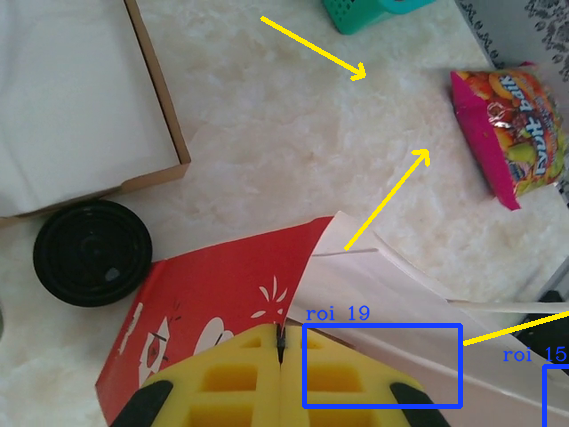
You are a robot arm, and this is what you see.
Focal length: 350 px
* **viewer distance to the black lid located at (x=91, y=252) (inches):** 12.0
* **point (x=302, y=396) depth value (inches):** 2.4
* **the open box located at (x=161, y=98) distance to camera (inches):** 13.4
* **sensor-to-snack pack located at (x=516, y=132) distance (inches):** 19.1
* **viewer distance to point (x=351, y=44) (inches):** 18.4
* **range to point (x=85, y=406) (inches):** 12.0
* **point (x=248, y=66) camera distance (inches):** 16.1
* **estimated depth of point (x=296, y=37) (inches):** 17.2
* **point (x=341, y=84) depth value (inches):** 17.8
